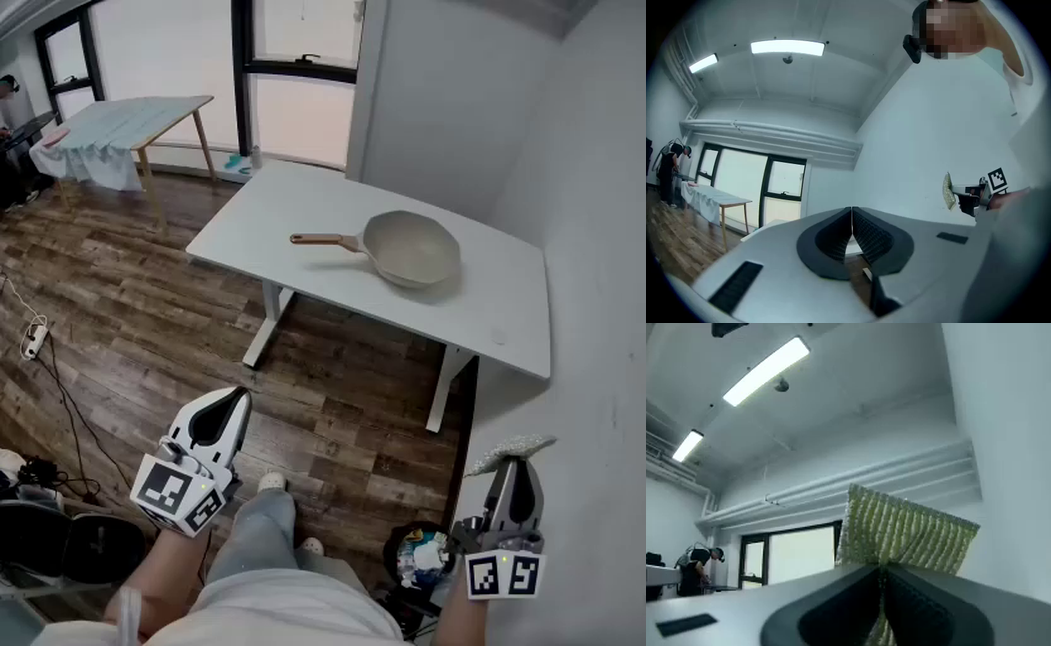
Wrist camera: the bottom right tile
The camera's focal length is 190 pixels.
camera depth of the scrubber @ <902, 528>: 0.4 ft
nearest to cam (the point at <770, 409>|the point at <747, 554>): The point at <770, 409>
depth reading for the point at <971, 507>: 5.2 ft
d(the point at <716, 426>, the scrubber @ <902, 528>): 12.6 ft
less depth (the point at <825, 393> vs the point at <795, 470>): The point at <825, 393>
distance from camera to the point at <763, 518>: 10.8 ft
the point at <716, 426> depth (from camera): 9.7 ft
